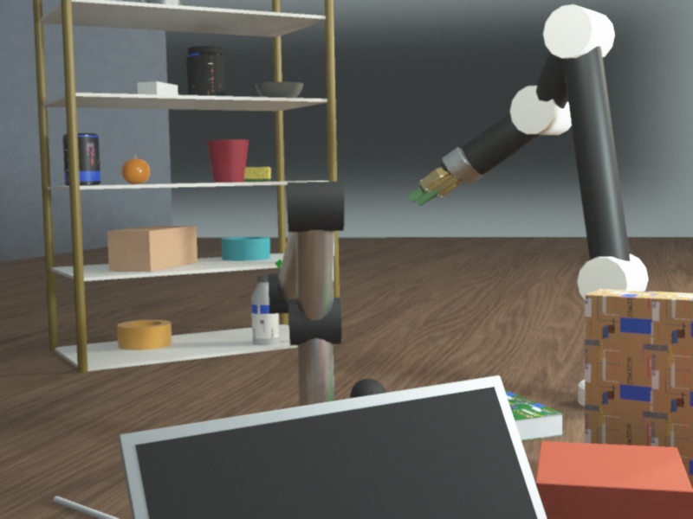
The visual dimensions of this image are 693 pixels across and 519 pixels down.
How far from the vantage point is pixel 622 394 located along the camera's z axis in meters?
1.094

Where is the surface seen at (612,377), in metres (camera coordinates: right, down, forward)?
(0.311, 0.138, 1.098)

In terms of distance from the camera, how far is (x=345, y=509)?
0.699 m

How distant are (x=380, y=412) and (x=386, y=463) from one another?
41 mm

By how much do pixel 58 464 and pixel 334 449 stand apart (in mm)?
643

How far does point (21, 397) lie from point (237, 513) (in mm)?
1072

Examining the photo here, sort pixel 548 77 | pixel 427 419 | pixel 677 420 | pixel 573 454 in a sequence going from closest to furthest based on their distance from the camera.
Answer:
1. pixel 427 419
2. pixel 573 454
3. pixel 677 420
4. pixel 548 77

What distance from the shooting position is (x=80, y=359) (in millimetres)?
1815

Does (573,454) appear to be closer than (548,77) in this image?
Yes

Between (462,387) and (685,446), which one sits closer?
(462,387)

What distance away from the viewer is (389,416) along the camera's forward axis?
75.0 cm

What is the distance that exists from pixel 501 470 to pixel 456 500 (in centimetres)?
5.3

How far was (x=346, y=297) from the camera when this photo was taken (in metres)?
2.888

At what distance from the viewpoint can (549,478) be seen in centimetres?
91.9

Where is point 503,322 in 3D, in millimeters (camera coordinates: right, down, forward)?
(390, 156, 2335)

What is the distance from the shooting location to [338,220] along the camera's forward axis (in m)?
1.153

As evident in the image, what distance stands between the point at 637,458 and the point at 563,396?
22.46 inches

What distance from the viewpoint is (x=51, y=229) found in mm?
2041

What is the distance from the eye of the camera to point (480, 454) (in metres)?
0.772

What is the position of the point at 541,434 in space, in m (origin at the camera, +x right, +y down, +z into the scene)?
(0.271, 0.243, 1.305)

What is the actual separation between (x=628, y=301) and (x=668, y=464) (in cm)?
20.2

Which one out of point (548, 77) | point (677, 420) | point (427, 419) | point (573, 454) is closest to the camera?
point (427, 419)
